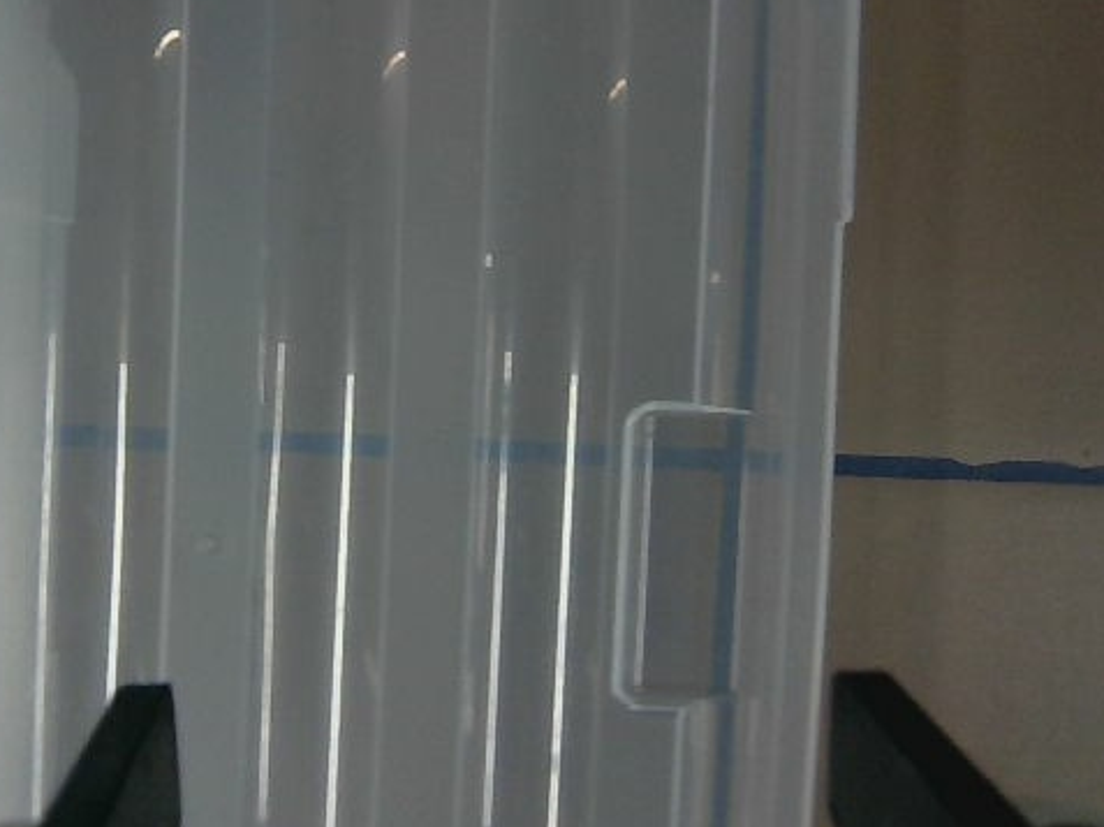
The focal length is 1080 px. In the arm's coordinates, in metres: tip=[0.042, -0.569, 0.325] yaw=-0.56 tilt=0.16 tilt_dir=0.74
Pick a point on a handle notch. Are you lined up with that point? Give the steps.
Handle notch: pixel (679, 559)
Where the gripper would land: (417, 474)
Offset right in the picture: about 0.119 m
Offset up in the picture: about -0.043 m
Picture right, in the arm's axes = (cos(yaw), sin(yaw)) = (cos(-0.56), sin(-0.56)) = (0.847, -0.531)
Picture up, in the arm's axes = (-sin(yaw), cos(yaw)) = (0.531, 0.847)
Move = offset right * picture right + offset up * picture up = 0.119 * (0.847, -0.531) + (-0.043) * (0.531, 0.847) = (0.078, -0.100) m
New position = tip + move = (0.042, -0.569) + (0.078, -0.100) = (0.120, -0.669) m
Length of the move = sqrt(0.078^2 + (-0.100)^2) = 0.127 m
Lined up (within 0.02 m)? 0.127 >= 0.02, so no
